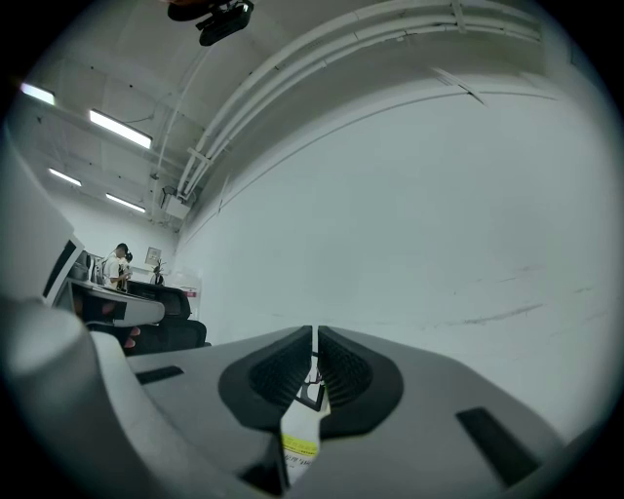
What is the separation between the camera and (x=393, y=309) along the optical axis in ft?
1.31

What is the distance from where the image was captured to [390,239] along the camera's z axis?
465 mm

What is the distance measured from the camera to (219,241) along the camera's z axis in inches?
53.56

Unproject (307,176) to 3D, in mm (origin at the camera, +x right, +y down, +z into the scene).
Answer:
(-36, -448, 816)

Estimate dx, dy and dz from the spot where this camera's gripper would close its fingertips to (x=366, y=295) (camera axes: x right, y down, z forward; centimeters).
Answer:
(18.0, 9.0, 35.4)

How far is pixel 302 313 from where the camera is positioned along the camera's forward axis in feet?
1.90

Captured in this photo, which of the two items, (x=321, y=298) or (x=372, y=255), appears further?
(x=321, y=298)

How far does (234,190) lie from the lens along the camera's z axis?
5.053ft

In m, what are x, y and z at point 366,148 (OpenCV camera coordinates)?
(0.264, -0.523, 0.629)

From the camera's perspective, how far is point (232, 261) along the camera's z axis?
1.06 metres

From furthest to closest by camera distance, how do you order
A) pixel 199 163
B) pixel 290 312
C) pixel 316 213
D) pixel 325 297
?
pixel 199 163
pixel 316 213
pixel 290 312
pixel 325 297

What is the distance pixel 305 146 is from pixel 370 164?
1.986ft

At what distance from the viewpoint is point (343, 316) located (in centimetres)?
48.2

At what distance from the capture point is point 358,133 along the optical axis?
0.69 meters

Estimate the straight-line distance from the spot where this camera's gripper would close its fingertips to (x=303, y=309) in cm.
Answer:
51.0

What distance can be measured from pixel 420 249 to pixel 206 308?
1.68m

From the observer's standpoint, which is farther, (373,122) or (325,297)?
(373,122)

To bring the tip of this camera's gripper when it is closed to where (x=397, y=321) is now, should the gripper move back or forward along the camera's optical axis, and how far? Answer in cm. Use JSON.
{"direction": "forward", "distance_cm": 27.6}

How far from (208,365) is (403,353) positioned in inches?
3.77

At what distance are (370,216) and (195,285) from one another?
6.065ft

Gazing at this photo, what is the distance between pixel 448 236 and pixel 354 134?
0.74 metres

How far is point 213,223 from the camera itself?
5.573 ft

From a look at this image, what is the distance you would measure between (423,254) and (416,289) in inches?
4.30

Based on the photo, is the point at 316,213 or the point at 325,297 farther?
the point at 316,213

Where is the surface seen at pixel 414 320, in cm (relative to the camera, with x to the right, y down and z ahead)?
(29.3, 19.6, 35.5)

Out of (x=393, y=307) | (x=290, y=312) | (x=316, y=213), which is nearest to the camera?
(x=393, y=307)

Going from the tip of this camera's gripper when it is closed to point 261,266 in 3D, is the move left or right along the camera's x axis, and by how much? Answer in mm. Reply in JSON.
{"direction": "left", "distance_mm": 292}
